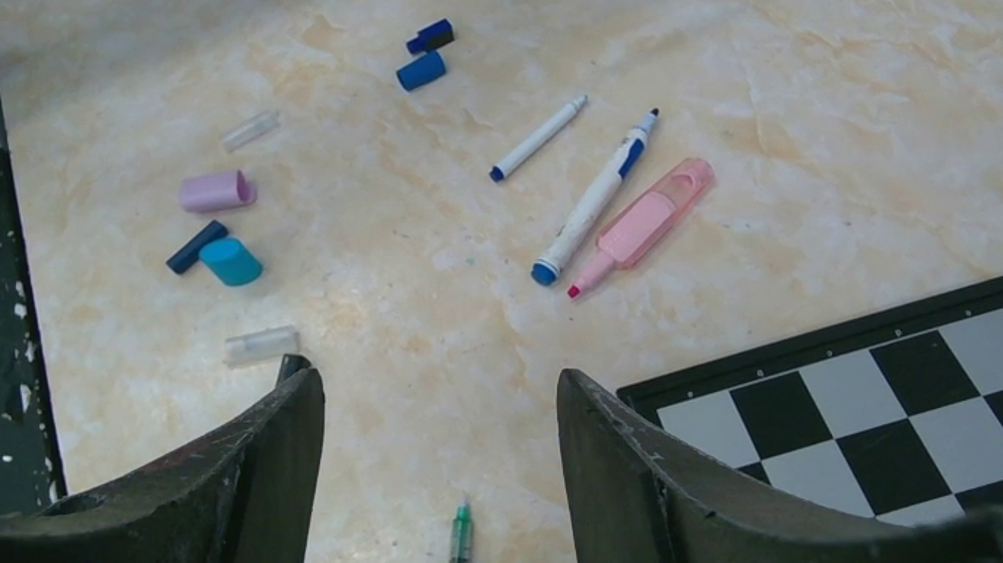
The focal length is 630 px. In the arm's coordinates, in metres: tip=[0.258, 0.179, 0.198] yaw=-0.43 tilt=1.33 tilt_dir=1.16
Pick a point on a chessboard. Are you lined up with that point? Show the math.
Chessboard: pixel (898, 414)
Going straight down, the gripper lands at: (483, 506)
Gap right in the picture: about 0.194 m
Gap up in the picture: about 0.032 m
Picture right, in the arm's axes = (cos(yaw), sin(yaw)) = (cos(-0.43), sin(-0.43)) = (0.909, -0.417)
Picture up, in the arm's axes = (-sin(yaw), cos(yaw)) = (0.417, 0.909)
Move = gap right * picture right + gap up * picture up = 0.194 * (0.909, -0.417) + 0.032 * (0.417, 0.909) = (0.190, -0.052) m
Goal = tip + move = (0.258, 0.179) + (0.190, -0.052) = (0.448, 0.127) m
Length of the move = sqrt(0.190^2 + (-0.052)^2) = 0.197 m
Lined up (within 0.02 m)? 0.197 >= 0.02, so no
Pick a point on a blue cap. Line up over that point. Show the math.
Blue cap: pixel (424, 67)
Going straight down, the gripper lands at: (483, 506)
Gap right in the picture: about -0.033 m
Gap up in the picture: about 0.281 m
Picture right, in the arm's axes = (cos(yaw), sin(yaw)) = (cos(-0.43), sin(-0.43)) = (0.909, -0.417)
Picture up, in the arm's axes = (-sin(yaw), cos(yaw)) = (0.417, 0.909)
Move = gap right * picture right + gap up * picture up = -0.033 * (0.909, -0.417) + 0.281 * (0.417, 0.909) = (0.087, 0.269) m
Goal = tip + move = (0.258, 0.179) + (0.087, 0.269) = (0.345, 0.448) m
Length of the move = sqrt(0.087^2 + 0.269^2) = 0.283 m
Already lined up (within 0.02 m)? 0.283 >= 0.02, so no
